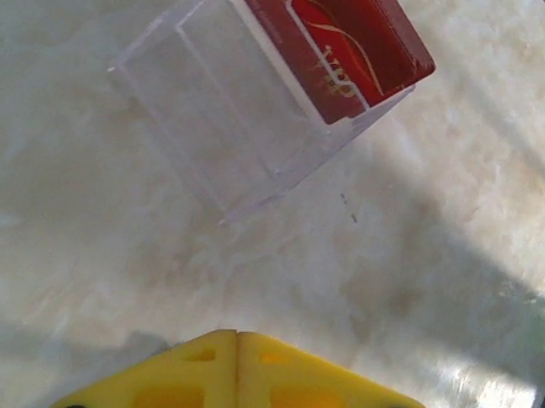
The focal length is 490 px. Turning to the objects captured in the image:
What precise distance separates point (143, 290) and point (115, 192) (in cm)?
5.2

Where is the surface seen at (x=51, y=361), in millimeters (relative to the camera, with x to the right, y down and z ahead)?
(-101, 72, 215)

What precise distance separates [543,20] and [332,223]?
0.33m

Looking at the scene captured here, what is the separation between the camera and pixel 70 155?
0.753ft

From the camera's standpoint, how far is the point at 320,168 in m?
0.31

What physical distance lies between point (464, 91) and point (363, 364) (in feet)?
0.75

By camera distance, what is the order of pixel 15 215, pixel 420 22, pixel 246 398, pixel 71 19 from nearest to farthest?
pixel 246 398
pixel 15 215
pixel 71 19
pixel 420 22

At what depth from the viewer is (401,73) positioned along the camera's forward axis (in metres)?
0.25

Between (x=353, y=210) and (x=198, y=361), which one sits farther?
(x=353, y=210)

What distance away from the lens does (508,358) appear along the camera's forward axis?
0.38 m

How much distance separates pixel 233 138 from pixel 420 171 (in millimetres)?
149

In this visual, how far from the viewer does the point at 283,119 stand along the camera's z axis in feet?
0.98

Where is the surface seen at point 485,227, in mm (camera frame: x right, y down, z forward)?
(162, 18, 383)

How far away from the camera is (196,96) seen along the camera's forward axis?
0.27 meters

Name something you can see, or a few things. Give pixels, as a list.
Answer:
- clear stand [241,103]

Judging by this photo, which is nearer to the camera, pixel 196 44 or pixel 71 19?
pixel 71 19

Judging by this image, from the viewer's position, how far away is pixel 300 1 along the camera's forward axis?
0.24 meters

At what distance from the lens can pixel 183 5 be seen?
0.27m
